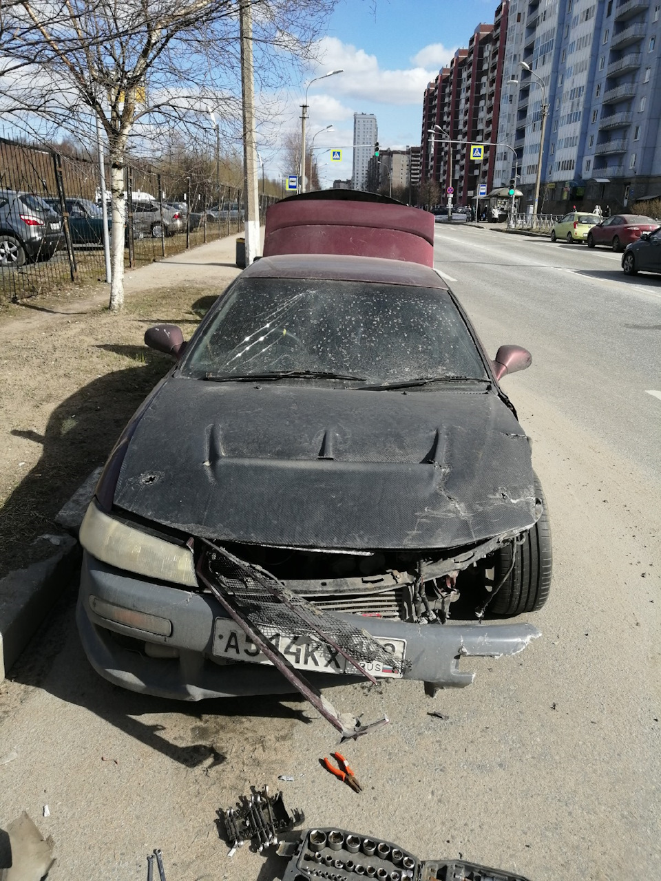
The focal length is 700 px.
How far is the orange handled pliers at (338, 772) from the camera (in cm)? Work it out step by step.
Edge pixels: (325, 757), (360, 792)
Actual span parallel to the image plane ≈ 17.8 cm
Span in the image = √((360 - 325)² + (792 - 757)²) = 49 px
Distance from the camera = focal length · actual span / span in the image = 700 · 17.8 / 49 = 254.3 cm
